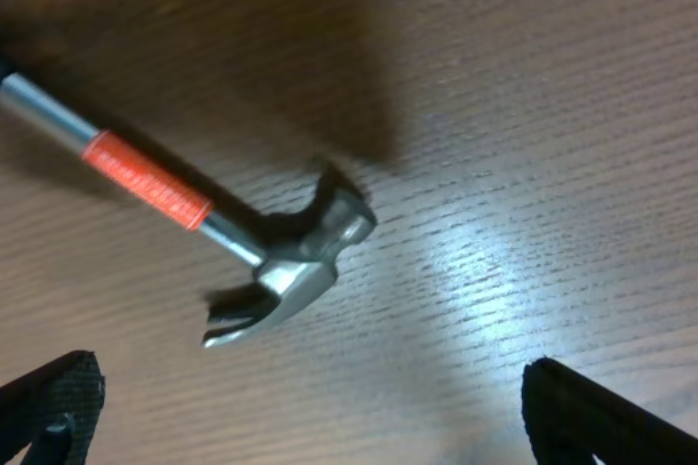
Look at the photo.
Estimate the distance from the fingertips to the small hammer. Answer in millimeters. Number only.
38
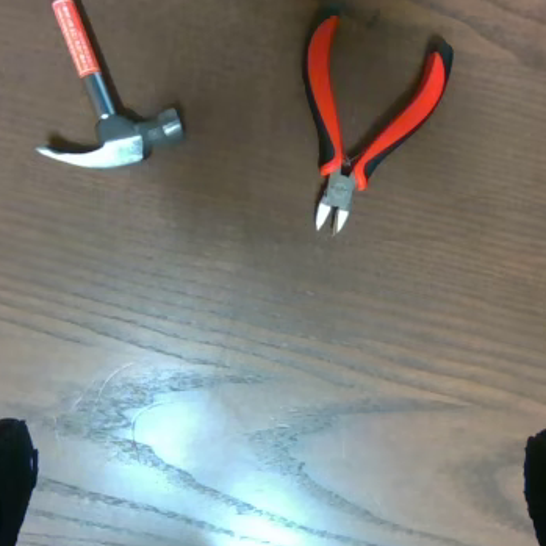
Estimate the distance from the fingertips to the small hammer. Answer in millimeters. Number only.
182
